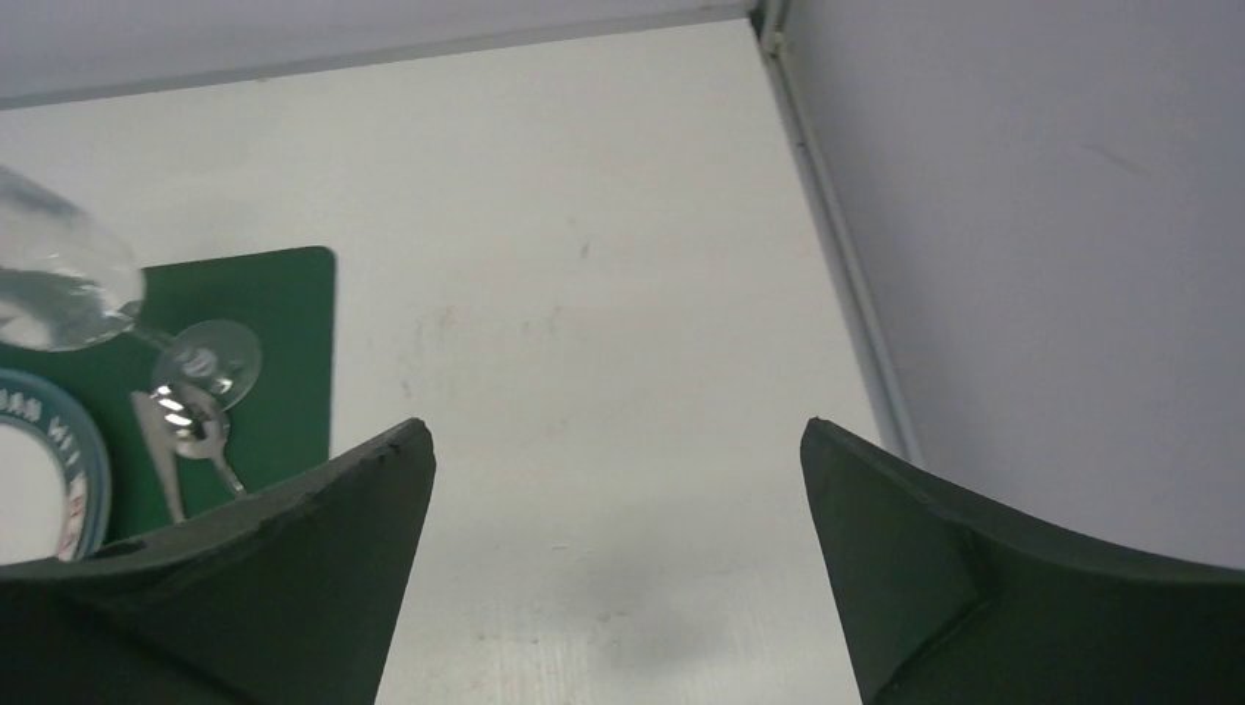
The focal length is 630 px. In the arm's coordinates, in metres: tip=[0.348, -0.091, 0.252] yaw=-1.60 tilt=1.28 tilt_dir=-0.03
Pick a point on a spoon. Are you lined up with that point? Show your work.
Spoon: at (195, 422)
Going straight down, the gripper lands at: (621, 540)
Offset right in the picture: about -0.267 m
Offset up in the picture: about 0.072 m
Picture right, in the arm's axes = (cos(yaw), sin(yaw)) = (cos(-1.60), sin(-1.60)) = (-0.029, -1.000)
Picture up, in the arm's axes = (-sin(yaw), cos(yaw)) = (1.000, -0.029)
Move = offset right * picture right + offset up * picture up = -0.267 * (-0.029, -1.000) + 0.072 * (1.000, -0.029) = (0.080, 0.265) m
Target = tip + move = (0.348, -0.091) + (0.080, 0.265) = (0.428, 0.174) m
Distance to move = sqrt(0.080^2 + 0.265^2) = 0.277 m
Lined up (within 0.02 m)? 0.277 >= 0.02, so no
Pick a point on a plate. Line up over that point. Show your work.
Plate: at (53, 469)
Going straight down, the gripper lands at: (621, 540)
Offset right in the picture: about -0.339 m
Offset up in the picture: about 0.040 m
Picture right, in the arm's axes = (cos(yaw), sin(yaw)) = (cos(-1.60), sin(-1.60)) = (-0.029, -1.000)
Picture up, in the arm's axes = (-sin(yaw), cos(yaw)) = (1.000, -0.029)
Move = offset right * picture right + offset up * picture up = -0.339 * (-0.029, -1.000) + 0.040 * (1.000, -0.029) = (0.050, 0.338) m
Target = tip + move = (0.348, -0.091) + (0.050, 0.338) = (0.398, 0.247) m
Distance to move = sqrt(0.050^2 + 0.338^2) = 0.342 m
Lined up already (within 0.02 m)? 0.342 >= 0.02, so no
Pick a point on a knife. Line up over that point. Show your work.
Knife: at (149, 414)
Going straight down, the gripper lands at: (621, 540)
Offset right in the picture: about -0.301 m
Offset up in the picture: about 0.078 m
Picture right, in the arm's axes = (cos(yaw), sin(yaw)) = (cos(-1.60), sin(-1.60)) = (-0.029, -1.000)
Picture up, in the arm's axes = (-sin(yaw), cos(yaw)) = (1.000, -0.029)
Move = offset right * picture right + offset up * picture up = -0.301 * (-0.029, -1.000) + 0.078 * (1.000, -0.029) = (0.087, 0.299) m
Target = tip + move = (0.348, -0.091) + (0.087, 0.299) = (0.435, 0.208) m
Distance to move = sqrt(0.087^2 + 0.299^2) = 0.311 m
Lined up already (within 0.02 m)? 0.311 >= 0.02, so no
